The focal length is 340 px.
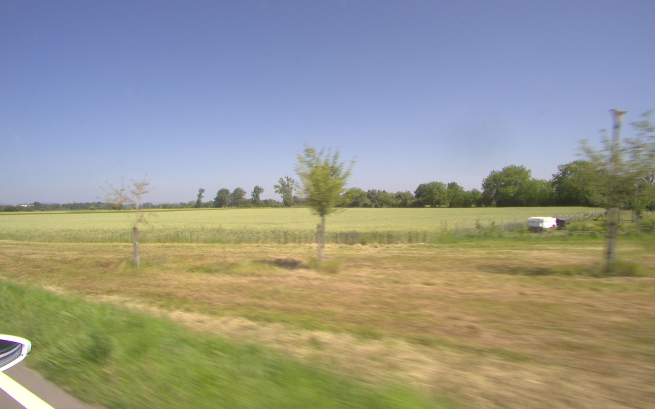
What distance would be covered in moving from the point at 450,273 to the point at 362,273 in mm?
2693

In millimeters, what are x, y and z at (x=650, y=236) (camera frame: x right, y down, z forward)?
(19368, 1839, 20075)

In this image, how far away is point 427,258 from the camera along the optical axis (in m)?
13.6

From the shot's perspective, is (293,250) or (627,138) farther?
(293,250)

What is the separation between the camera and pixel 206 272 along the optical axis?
1102 cm

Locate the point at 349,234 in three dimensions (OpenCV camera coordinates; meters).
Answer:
(1.23, 1.62, 18.99)

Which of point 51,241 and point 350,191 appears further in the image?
point 51,241

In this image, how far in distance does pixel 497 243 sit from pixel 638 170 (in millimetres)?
10346

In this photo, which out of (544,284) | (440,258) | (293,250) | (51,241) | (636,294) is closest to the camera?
(636,294)

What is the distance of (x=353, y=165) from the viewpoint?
11064 mm

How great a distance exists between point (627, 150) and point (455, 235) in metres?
12.9

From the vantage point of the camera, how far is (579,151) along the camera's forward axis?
29.5 feet

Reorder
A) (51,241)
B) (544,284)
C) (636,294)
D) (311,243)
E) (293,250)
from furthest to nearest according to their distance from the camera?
(51,241) > (311,243) > (293,250) > (544,284) > (636,294)

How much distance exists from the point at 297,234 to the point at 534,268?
11.8 metres

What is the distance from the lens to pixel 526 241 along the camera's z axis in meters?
19.0

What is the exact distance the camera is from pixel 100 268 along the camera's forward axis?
1271 centimetres

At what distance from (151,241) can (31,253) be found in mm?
5534

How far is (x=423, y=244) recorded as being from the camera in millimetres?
17777

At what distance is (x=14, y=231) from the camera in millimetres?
24932

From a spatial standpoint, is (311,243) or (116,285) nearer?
(116,285)

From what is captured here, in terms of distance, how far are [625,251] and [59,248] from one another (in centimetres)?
2821

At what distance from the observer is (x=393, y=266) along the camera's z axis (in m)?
11.4

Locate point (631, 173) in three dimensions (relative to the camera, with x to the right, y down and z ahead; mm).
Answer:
(7472, -744, 8257)
